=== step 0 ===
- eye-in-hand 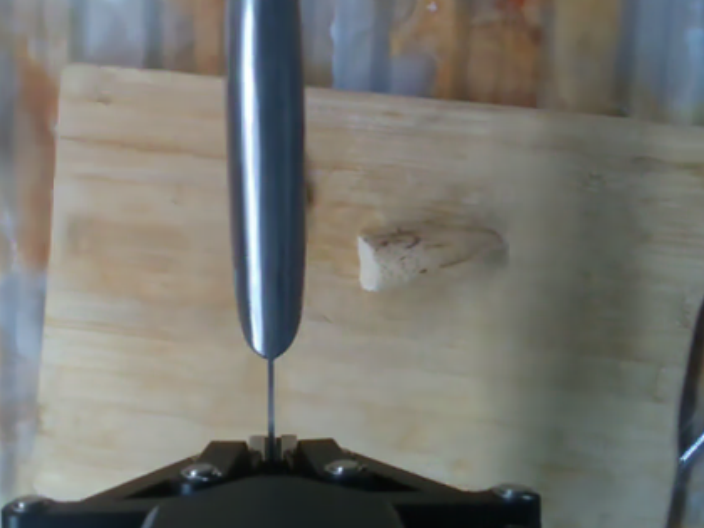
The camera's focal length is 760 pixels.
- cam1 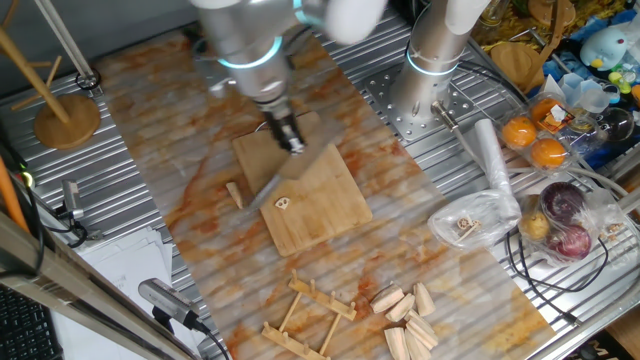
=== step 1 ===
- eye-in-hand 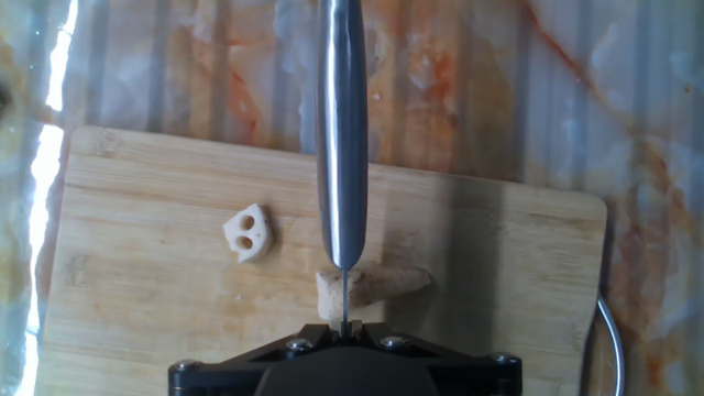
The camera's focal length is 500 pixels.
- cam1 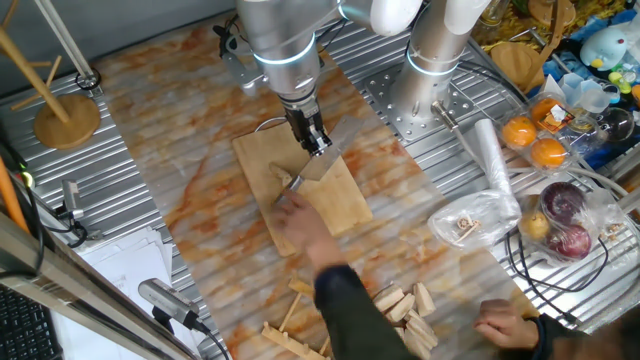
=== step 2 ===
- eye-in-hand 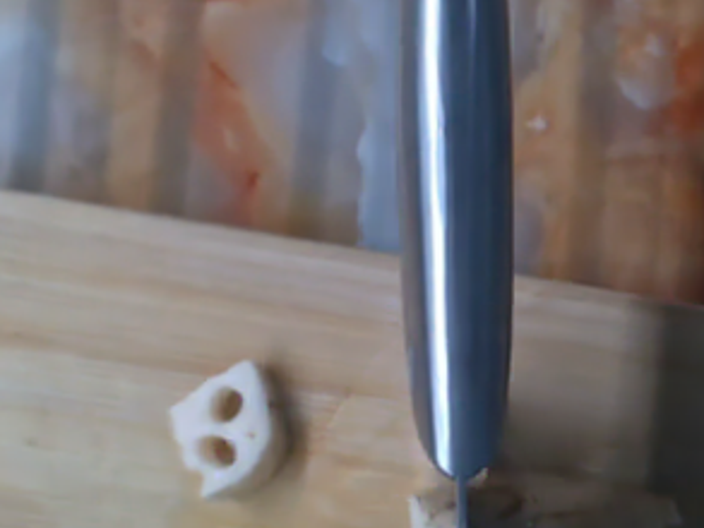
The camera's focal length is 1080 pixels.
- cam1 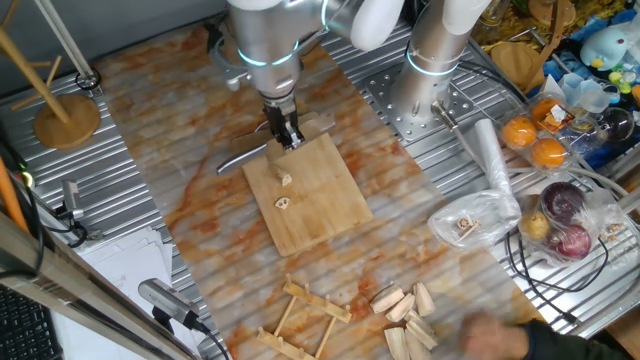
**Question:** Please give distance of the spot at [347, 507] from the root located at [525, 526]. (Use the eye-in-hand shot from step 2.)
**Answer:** My estimate is 61 millimetres.

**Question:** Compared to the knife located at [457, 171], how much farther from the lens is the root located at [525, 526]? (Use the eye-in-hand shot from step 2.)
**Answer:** My estimate is 84 millimetres.

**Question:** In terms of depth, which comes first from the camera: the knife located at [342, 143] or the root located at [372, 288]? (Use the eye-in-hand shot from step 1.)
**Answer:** The nearer one is the knife.

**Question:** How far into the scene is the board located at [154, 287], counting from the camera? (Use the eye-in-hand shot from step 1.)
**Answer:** Roughly 305 millimetres from the viewpoint.

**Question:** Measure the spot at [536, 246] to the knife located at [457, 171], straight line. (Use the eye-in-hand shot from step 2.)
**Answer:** I get 151 millimetres.

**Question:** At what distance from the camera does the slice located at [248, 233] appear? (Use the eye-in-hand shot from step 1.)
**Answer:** Around 296 millimetres.

